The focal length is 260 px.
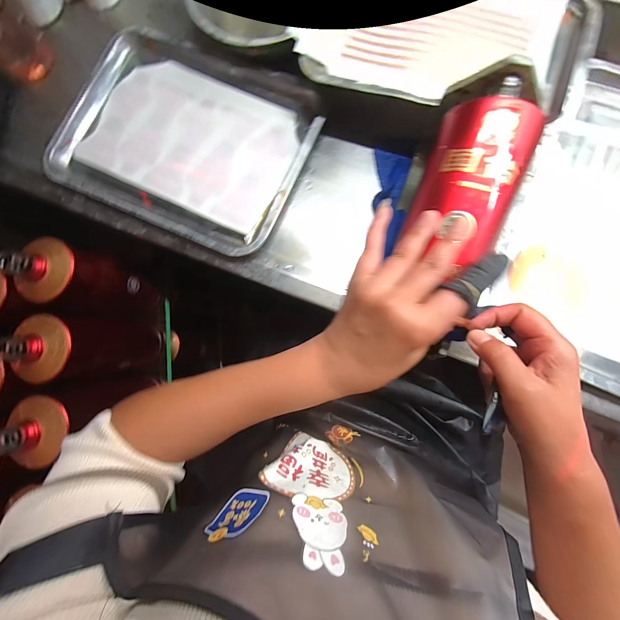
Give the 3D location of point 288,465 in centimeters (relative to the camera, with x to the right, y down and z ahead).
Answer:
(-1.9, 13.4, 22.8)

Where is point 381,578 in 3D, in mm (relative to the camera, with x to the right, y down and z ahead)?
(44, 163, 160)

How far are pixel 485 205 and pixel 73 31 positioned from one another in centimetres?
71.1

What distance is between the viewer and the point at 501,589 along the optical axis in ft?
0.49

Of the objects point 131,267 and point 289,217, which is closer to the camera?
point 289,217

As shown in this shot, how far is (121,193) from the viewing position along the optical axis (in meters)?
0.36

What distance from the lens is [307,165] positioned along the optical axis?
13.96 inches

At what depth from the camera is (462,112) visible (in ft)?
0.72

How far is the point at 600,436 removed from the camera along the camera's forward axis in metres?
0.88

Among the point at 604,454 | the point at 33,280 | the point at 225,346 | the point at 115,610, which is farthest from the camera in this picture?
the point at 604,454

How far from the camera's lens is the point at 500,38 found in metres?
0.32

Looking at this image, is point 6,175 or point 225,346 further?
point 225,346

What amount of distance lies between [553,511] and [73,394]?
1.715ft

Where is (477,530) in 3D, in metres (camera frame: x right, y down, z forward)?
(0.112, 0.147, 0.176)

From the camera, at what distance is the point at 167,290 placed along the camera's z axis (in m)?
0.50

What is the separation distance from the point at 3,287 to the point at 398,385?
1.696 ft

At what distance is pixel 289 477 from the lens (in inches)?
8.64

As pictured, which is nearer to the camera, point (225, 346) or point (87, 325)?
point (87, 325)

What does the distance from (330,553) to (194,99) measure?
1.731ft

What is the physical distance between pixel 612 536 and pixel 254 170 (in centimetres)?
50.1

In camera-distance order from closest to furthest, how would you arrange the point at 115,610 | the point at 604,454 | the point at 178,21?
the point at 115,610
the point at 178,21
the point at 604,454

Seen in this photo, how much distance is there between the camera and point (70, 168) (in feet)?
1.23

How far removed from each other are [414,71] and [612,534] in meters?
0.48
